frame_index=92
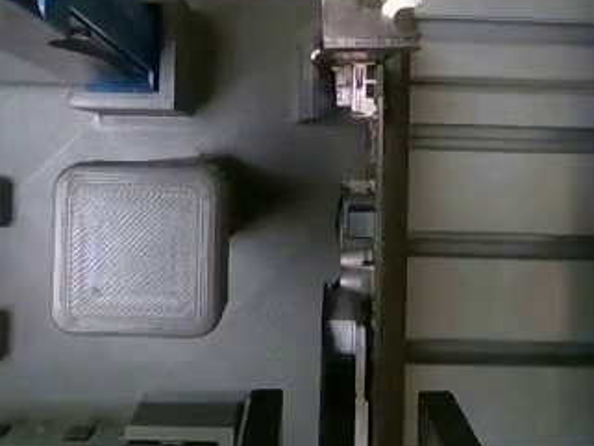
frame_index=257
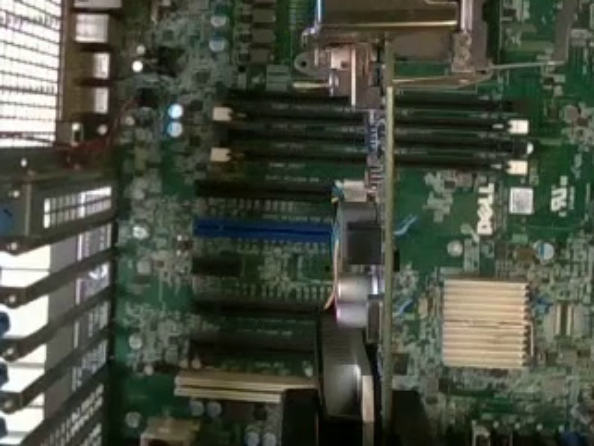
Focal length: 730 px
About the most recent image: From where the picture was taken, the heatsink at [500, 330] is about 37.1 centimeters away.
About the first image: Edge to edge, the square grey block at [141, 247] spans 2.9 centimeters.
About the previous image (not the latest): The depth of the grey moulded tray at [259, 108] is 26.2 centimeters.
